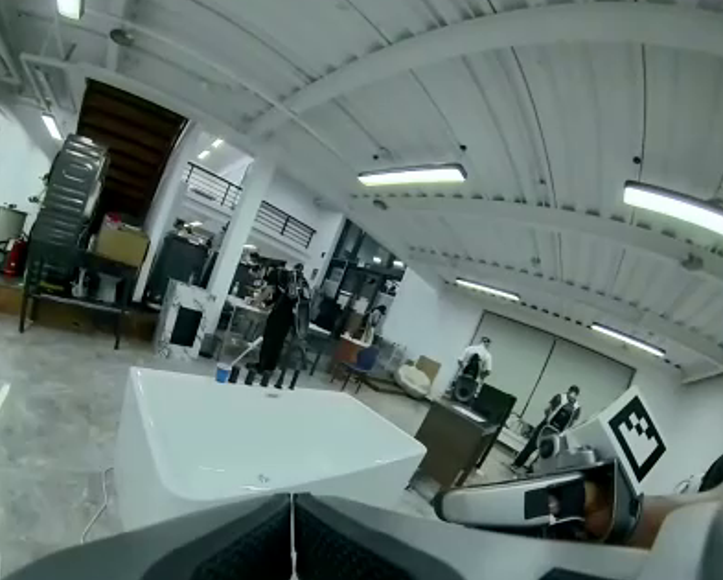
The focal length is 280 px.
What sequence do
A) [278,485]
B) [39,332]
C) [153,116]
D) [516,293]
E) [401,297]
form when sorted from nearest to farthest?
1. [278,485]
2. [39,332]
3. [153,116]
4. [516,293]
5. [401,297]

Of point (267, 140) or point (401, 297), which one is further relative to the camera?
point (401, 297)

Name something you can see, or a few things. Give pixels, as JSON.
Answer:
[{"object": "bathtub", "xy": [252, 435]}]

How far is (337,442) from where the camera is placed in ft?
4.462

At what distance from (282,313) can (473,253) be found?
128.32 inches

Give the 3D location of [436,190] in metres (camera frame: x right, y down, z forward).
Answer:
(0.903, -1.178, 3.417)

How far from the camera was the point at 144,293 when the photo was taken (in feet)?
8.809

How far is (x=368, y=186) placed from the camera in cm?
396.4

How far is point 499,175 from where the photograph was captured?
2667 mm

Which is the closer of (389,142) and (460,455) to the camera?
(460,455)

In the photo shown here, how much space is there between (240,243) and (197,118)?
1.562 m

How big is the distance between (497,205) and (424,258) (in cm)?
256.2

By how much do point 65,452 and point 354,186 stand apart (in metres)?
4.255

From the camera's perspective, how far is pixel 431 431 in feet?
6.716

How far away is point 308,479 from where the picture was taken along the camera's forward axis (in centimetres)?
70.1

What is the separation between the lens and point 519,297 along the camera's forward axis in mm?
4897

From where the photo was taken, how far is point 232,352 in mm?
3287

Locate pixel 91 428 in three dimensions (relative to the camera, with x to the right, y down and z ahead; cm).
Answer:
(-142.5, 67.9, 90.5)
